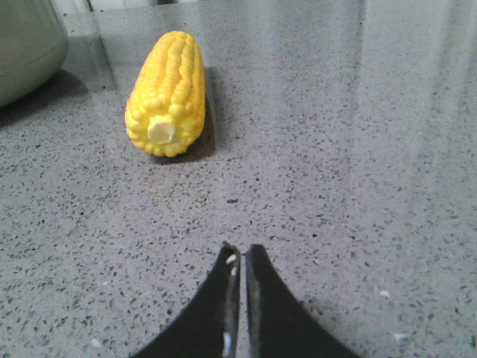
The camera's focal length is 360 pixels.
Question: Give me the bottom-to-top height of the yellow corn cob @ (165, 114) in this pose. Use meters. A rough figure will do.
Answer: 0.05m.

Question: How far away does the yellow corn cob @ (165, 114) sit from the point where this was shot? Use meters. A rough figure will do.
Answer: 0.22m.

